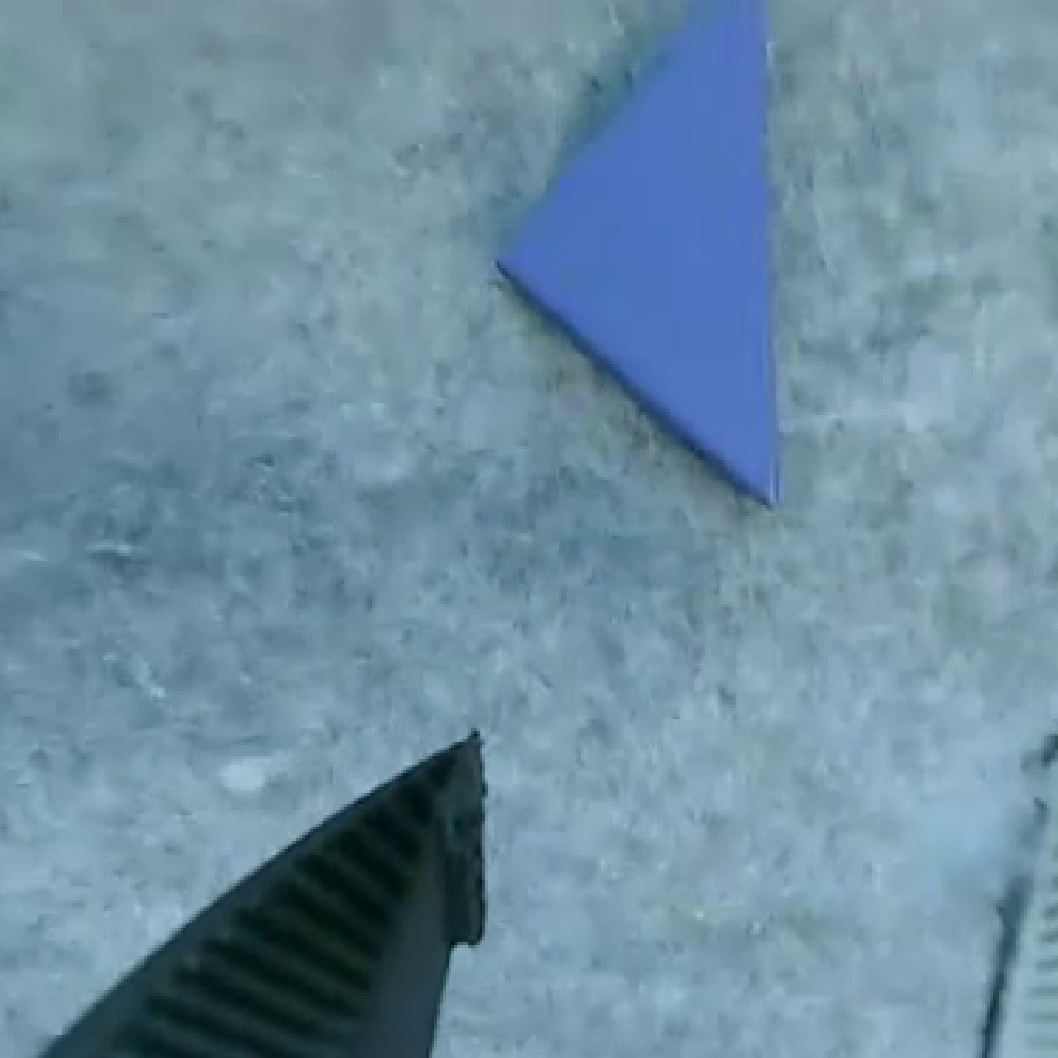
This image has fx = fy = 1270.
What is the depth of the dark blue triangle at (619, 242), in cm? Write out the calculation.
Physical size ≈ 3.4 cm
Opposite edges: (503, 246), (770, 239)
Apparent size = √((770 − 503)² + (246 − 239)²) = 267 px
Depth = focal length × physical size / apparent size = 1270 × 3.4 / 267 = 16.2 cm
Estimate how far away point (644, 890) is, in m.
0.178
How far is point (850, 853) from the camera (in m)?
0.174
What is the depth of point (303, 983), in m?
0.096
